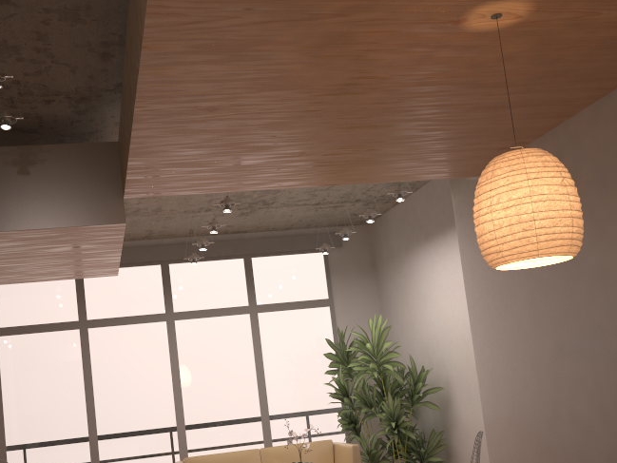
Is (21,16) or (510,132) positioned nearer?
(21,16)

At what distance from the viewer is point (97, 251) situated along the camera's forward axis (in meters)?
6.43

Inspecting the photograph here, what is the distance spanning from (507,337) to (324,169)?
1792 mm

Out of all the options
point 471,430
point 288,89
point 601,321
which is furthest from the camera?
point 471,430

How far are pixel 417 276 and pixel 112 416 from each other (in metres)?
3.85

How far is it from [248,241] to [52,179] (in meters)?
4.89

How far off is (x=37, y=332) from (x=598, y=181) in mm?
6793

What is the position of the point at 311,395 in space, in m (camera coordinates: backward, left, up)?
(-10.14, -0.03, -2.01)

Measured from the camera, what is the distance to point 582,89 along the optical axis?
4653 mm

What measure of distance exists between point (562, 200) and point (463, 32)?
910 mm

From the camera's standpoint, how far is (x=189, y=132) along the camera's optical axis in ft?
14.7

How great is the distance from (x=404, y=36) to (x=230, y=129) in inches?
49.0

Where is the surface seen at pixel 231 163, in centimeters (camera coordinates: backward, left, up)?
(-518, 47, 41)

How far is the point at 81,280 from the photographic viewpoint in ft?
32.0

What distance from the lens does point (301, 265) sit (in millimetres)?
10468

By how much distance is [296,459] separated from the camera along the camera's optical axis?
868 centimetres

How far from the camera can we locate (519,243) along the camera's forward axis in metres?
3.22

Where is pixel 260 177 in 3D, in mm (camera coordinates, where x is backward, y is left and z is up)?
(-5566, 321, 354)

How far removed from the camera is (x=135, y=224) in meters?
9.19

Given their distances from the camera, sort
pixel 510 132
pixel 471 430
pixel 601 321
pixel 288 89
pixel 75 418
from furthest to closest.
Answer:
pixel 75 418, pixel 471 430, pixel 510 132, pixel 601 321, pixel 288 89

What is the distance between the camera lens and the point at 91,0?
166 inches

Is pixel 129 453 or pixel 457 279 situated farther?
pixel 129 453

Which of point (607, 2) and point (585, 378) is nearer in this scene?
point (607, 2)
